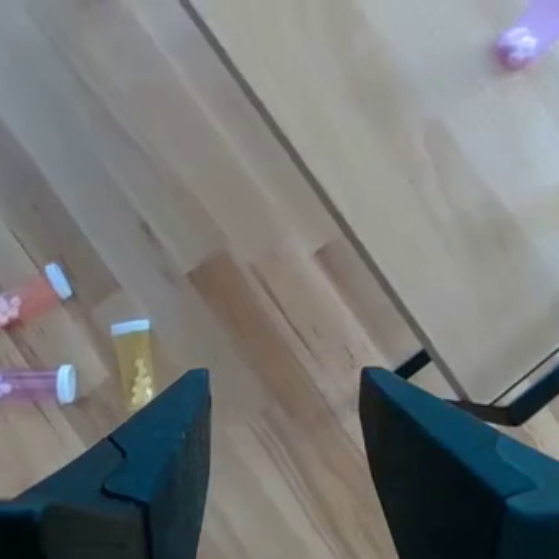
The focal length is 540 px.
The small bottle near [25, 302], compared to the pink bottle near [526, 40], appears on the left side in the image.
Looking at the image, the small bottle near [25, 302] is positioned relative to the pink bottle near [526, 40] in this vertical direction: down.
